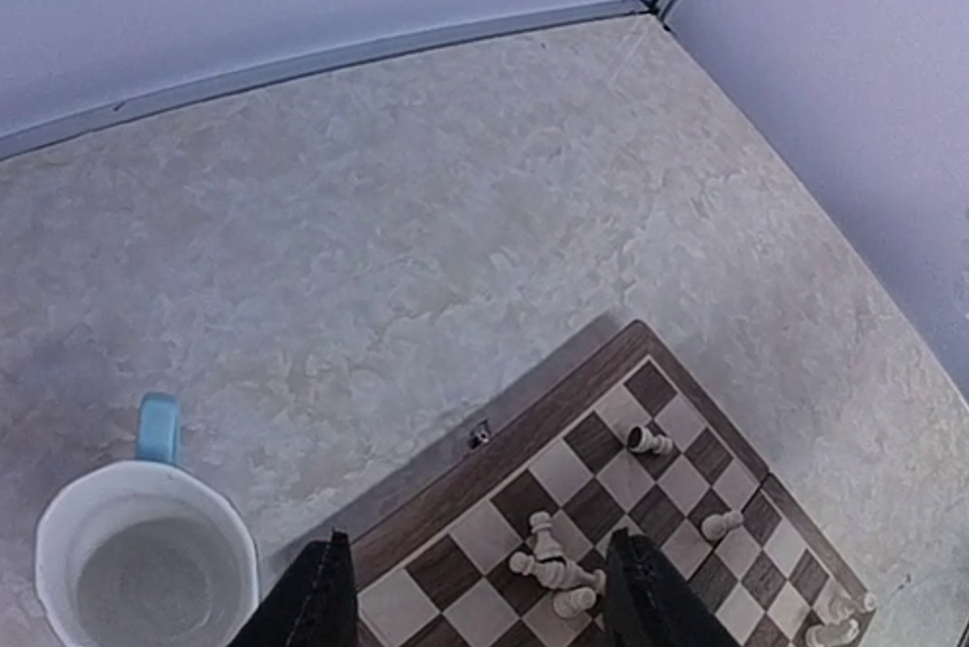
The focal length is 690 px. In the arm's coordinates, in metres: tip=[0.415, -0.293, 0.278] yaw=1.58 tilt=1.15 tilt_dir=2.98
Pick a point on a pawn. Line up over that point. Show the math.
Pawn: at (715, 527)
Spot straight below the gripper: (294, 645)
Offset right in the image ~ 0.242 m
Offset up in the image ~ 0.069 m
Image right, in the arm's axes = (cos(yaw), sin(yaw)) = (cos(1.58), sin(1.58)) = (-0.009, 1.000)
Image up, in the arm's axes = (-sin(yaw), cos(yaw)) = (-1.000, -0.009)
Move = offset right * image right + offset up * image up = 0.242 * (-0.009, 1.000) + 0.069 * (-1.000, -0.009) = (-0.071, 0.241) m
Target = tip + move = (0.415, -0.293) + (-0.071, 0.241) = (0.344, -0.052) m
Distance to move = sqrt((-0.071)**2 + 0.241**2) = 0.251 m
Lined up before moving (within 0.02 m)? 0.251 >= 0.02, so no
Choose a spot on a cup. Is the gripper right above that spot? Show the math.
Cup: at (146, 558)
Spot straight below the gripper: (294, 645)
Offset right in the image ~ -0.077 m
Offset up in the image ~ 0.032 m
Image right, in the arm's axes = (cos(yaw), sin(yaw)) = (cos(1.58), sin(1.58)) = (-0.009, 1.000)
Image up, in the arm's axes = (-sin(yaw), cos(yaw)) = (-1.000, -0.009)
Move = offset right * image right + offset up * image up = -0.077 * (-0.009, 1.000) + 0.032 * (-1.000, -0.009) = (-0.031, -0.077) m
Target = tip + move = (0.415, -0.293) + (-0.031, -0.077) = (0.384, -0.370) m
Distance to move = sqrt((-0.031)**2 + (-0.077)**2) = 0.083 m
Lined up (within 0.02 m)? 0.083 >= 0.02, so no
